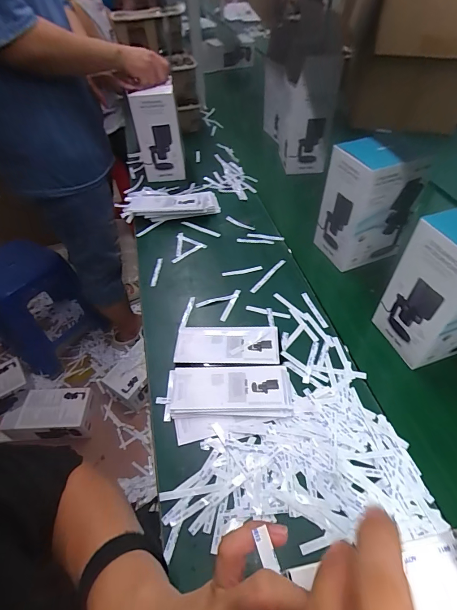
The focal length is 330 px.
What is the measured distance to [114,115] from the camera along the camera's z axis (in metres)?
1.406

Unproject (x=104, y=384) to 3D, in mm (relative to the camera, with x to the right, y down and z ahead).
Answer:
(-518, 329, 1385)

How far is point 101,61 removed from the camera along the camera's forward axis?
2.596ft

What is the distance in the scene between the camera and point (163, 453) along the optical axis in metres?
0.490

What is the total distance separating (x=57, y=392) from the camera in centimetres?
126.7

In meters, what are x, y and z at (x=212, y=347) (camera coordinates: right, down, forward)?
(-0.028, 0.075, 0.591)

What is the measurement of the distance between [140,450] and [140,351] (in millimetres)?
371

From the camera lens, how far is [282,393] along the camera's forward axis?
0.525 metres

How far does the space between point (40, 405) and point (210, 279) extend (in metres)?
0.931

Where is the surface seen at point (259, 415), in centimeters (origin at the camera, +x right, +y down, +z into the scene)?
(4.7, 17.0, 51.2)

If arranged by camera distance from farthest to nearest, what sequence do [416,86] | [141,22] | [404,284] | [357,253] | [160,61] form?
[416,86]
[141,22]
[160,61]
[357,253]
[404,284]

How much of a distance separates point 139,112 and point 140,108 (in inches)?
0.58

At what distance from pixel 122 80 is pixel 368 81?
0.842 metres

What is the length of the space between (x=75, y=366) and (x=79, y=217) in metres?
0.754

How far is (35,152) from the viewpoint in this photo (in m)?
0.854

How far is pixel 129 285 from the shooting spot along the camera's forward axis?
170.5cm

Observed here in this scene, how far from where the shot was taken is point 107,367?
148.3 cm

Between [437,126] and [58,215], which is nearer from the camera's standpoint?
[58,215]

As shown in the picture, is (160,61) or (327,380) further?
(160,61)

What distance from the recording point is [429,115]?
1220 mm

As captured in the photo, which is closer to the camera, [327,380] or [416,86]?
[327,380]

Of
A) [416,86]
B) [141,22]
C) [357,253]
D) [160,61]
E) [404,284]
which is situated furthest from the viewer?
[416,86]

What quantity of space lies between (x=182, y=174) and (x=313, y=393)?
0.765 metres
